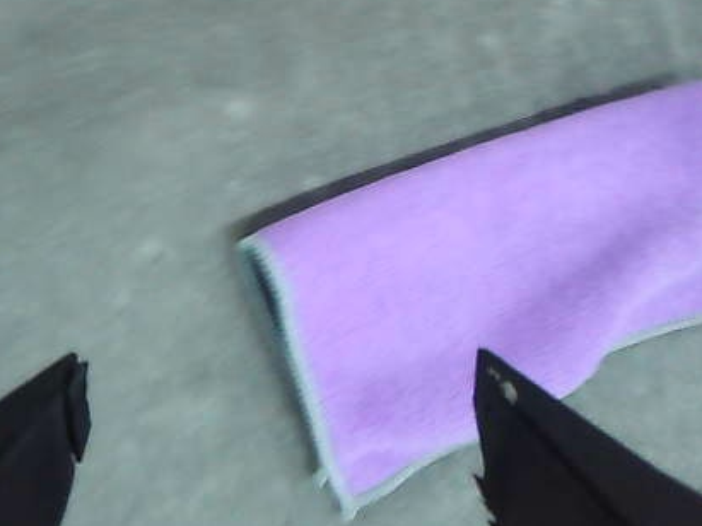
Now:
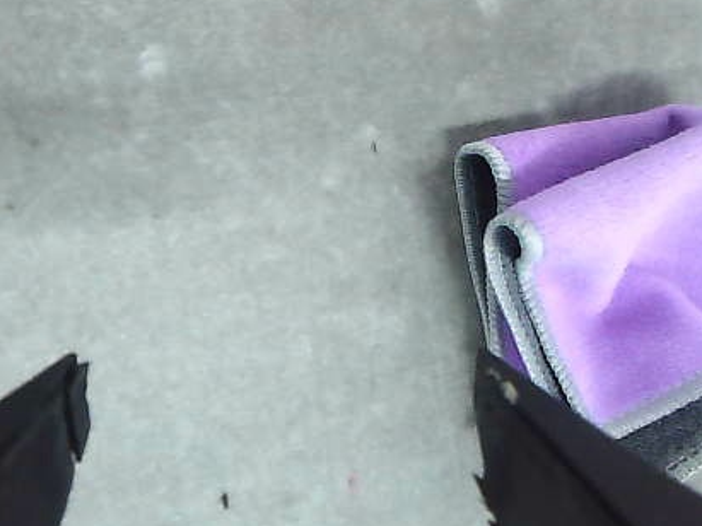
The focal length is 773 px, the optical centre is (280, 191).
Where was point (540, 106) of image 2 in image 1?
[310, 182]
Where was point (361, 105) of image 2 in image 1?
[137, 224]
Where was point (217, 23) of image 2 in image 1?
out of view
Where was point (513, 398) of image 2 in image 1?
on the gripper
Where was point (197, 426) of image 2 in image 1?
out of view
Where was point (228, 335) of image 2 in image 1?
hidden
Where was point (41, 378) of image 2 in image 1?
on the gripper
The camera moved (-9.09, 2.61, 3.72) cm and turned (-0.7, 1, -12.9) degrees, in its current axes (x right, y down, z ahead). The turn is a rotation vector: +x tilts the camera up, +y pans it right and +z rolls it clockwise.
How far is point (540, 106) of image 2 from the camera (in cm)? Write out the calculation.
Same point in image 1: (310, 182)
Lens distortion: small
With the camera's turn undone = (310, 182) rotated by (0.7, -1, 12.9) degrees = (299, 178)
Shift in x = 299 - 540 = -241 px
Pixels from centre = 299 - 280 = 19 px
Depth = (focal length × move right - pixels from centre × move ahead) / shift = (773 × (-9.09) - 19 × 3.72) / (-241) = (-7026.57 - 70.68) / (-241) = -7097.25 / (-241) = 29.4 cm
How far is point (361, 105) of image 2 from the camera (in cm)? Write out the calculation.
Same point in image 1: (137, 224)
Lens distortion: small
With the camera's turn undone = (137, 224) rotated by (0.7, -1, 12.9) degrees = (120, 180)
Shift in x = 120 - 361 = -241 px
Pixels from centre = 120 - 280 = -160 px
Depth = (focal length × move right - pixels from centre × move ahead) / shift = (773 × (-9.09) - (-160) × 3.72) / (-241) = (-7026.57 - (-595.2)) / (-241) = -6431.37 / (-241) = 26.7 cm
